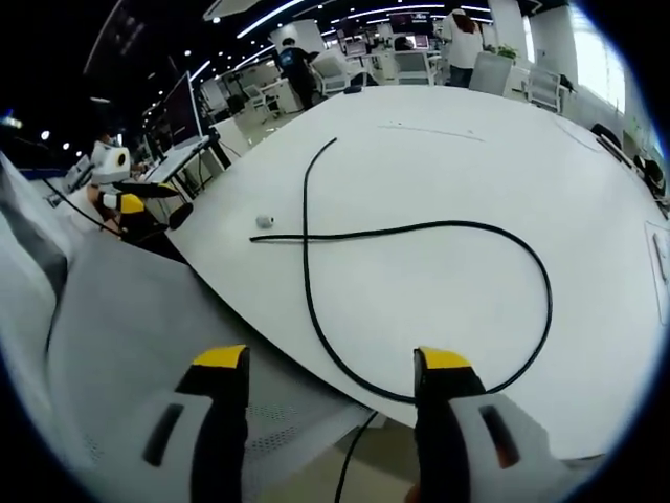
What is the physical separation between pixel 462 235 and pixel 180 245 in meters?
0.598

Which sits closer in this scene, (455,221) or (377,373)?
(377,373)

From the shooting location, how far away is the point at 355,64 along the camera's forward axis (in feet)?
6.622

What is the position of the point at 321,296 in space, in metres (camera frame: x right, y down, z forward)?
(-0.017, 0.054, 0.272)

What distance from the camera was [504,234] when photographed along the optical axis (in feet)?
0.797

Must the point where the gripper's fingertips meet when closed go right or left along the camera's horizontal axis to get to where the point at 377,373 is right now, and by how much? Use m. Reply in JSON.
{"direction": "right", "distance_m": 0.039}

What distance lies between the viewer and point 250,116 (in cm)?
451.9

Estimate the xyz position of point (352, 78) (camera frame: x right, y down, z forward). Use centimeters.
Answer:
(20.7, -212.5, 206.5)

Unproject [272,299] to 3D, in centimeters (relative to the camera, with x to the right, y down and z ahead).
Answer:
(-8.5, 6.4, 28.9)

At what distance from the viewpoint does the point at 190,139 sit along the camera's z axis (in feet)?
1.831

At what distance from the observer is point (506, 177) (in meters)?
0.304

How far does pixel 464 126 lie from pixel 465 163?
220 mm

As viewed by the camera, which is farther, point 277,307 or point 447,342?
point 277,307

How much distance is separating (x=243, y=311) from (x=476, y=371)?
303mm

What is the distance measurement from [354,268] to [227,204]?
15.41 inches

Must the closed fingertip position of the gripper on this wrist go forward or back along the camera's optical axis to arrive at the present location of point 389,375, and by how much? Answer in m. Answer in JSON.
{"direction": "forward", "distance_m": 0.065}

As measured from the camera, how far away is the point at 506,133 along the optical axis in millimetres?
396

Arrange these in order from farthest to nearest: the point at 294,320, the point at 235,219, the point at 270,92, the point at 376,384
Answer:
the point at 270,92 → the point at 235,219 → the point at 294,320 → the point at 376,384

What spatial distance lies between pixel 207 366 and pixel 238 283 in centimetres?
27.2

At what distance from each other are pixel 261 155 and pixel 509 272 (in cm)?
71.4

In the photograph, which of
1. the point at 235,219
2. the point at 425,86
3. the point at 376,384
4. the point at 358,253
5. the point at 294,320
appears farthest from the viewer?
the point at 425,86

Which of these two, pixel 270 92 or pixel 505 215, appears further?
pixel 270 92

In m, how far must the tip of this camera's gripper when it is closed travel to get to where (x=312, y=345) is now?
0.121

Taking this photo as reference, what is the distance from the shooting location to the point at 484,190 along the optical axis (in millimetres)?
301

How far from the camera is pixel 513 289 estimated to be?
0.645 ft

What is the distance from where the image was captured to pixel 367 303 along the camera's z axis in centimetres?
24.8

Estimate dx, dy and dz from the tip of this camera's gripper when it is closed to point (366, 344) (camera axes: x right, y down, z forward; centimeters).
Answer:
(3.0, 3.6, 9.3)
